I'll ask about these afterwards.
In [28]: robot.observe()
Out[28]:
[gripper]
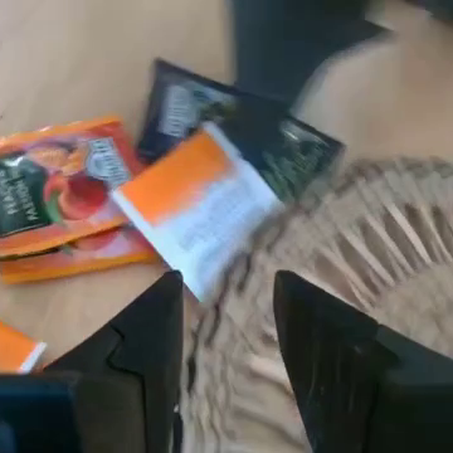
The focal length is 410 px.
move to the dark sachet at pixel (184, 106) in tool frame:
left 1.0 centimeters, up 4.0 centimeters, forward 12.8 centimeters
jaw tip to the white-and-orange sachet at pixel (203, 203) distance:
8.7 centimeters
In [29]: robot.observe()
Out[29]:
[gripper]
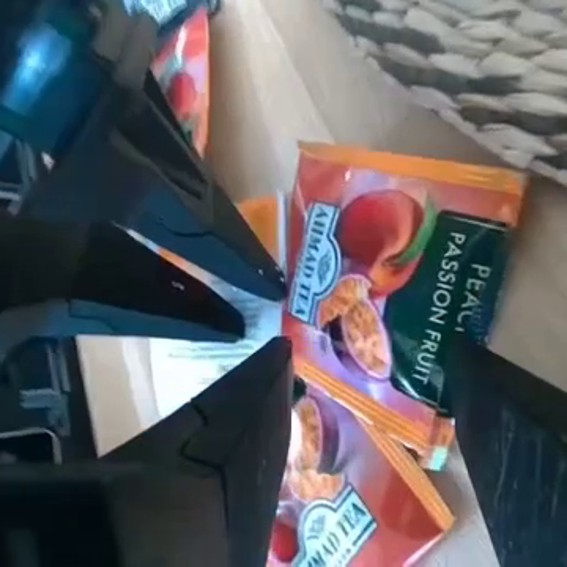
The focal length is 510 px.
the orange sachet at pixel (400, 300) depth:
11.8 centimeters
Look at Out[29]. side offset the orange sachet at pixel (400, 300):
right 0.6 centimeters
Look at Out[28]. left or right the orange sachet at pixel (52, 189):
left
